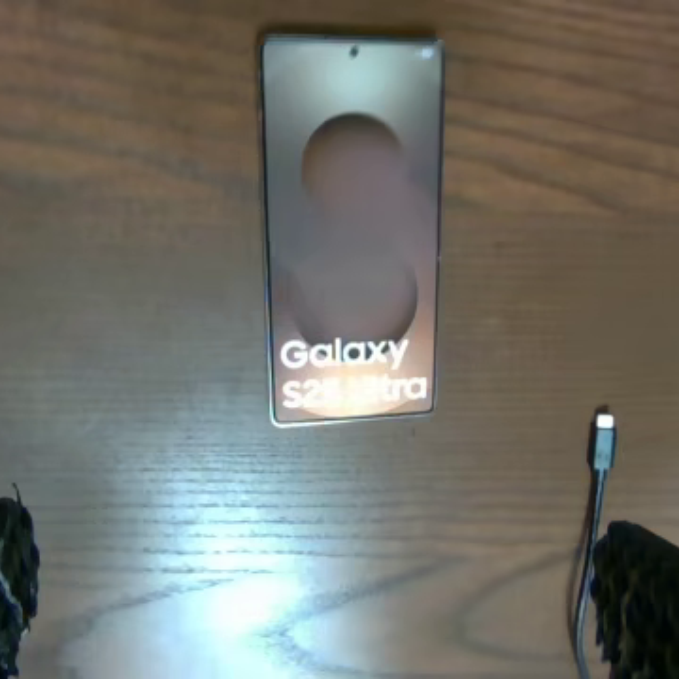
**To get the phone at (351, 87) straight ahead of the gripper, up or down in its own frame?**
Move the gripper up.

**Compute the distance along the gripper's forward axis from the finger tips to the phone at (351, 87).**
20.0 centimeters ahead.

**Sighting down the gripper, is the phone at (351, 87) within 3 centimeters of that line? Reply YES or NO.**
NO

